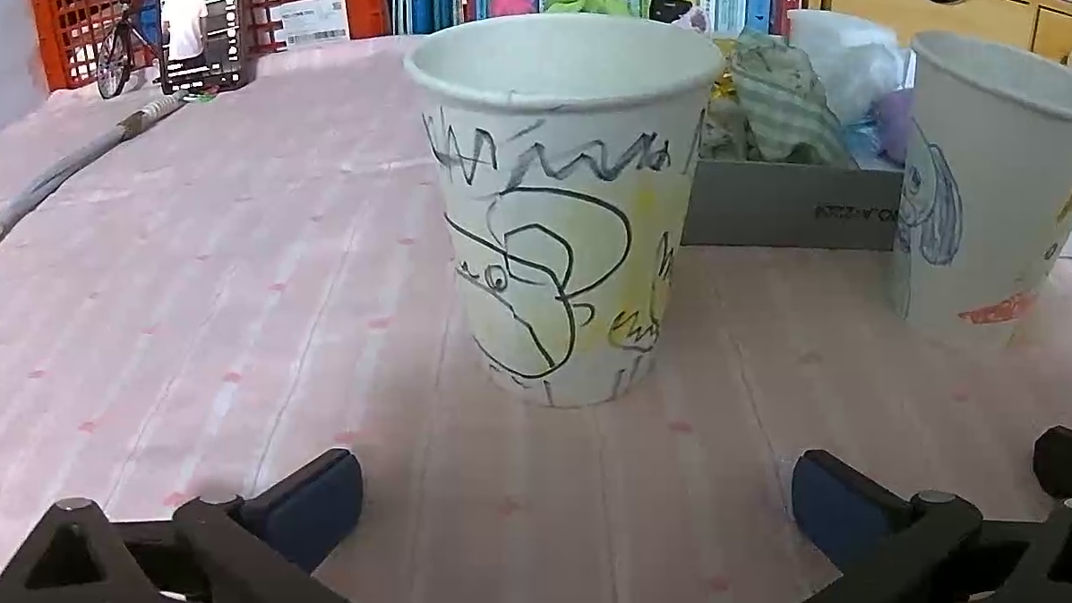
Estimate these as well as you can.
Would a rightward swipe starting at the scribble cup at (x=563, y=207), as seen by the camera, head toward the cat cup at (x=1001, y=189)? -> Yes.
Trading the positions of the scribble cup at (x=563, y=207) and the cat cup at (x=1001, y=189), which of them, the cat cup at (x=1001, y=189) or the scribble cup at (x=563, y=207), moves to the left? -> The cat cup.
